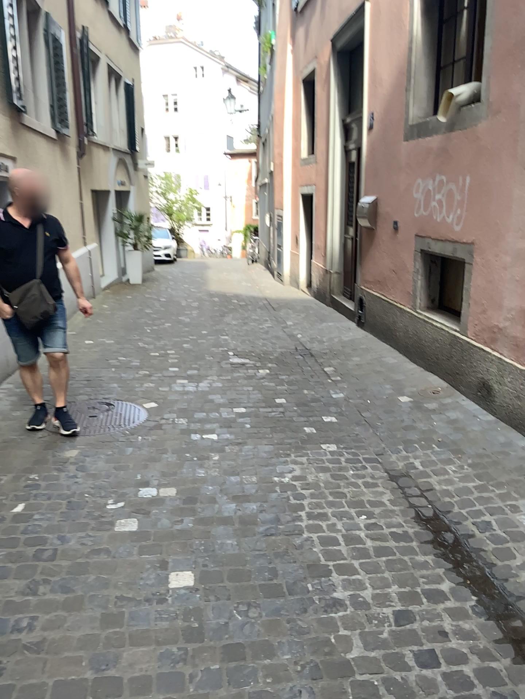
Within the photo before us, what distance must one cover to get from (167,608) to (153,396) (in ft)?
7.66

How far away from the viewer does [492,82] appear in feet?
11.9

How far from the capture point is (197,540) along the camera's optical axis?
2.47m

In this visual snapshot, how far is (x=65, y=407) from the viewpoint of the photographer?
3963 millimetres

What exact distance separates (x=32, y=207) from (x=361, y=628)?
113 inches

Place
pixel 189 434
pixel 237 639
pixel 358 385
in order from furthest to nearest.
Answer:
pixel 358 385, pixel 189 434, pixel 237 639

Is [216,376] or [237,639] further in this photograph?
[216,376]

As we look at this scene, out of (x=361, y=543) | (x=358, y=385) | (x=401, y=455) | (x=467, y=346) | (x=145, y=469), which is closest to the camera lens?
(x=361, y=543)

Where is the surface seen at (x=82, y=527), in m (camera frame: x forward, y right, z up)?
(2.54, -0.78, -0.81)

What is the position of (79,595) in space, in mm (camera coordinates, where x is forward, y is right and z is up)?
(2115, -662, -923)

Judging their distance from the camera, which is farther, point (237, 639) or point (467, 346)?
point (467, 346)

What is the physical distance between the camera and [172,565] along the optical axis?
2299 millimetres

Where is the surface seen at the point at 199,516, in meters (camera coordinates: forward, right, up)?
(2.66, -0.28, -0.80)

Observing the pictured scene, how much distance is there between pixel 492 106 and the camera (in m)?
3.65

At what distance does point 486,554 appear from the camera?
239 cm

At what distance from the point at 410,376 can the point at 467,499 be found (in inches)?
75.1

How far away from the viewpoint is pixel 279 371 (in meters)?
4.91

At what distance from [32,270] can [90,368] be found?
5.31 feet

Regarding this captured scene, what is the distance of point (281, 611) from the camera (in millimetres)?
2059

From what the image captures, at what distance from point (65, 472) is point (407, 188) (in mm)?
3609

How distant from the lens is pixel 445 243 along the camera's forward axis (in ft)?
14.5

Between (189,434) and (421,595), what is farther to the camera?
(189,434)

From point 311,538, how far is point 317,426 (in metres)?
1.30
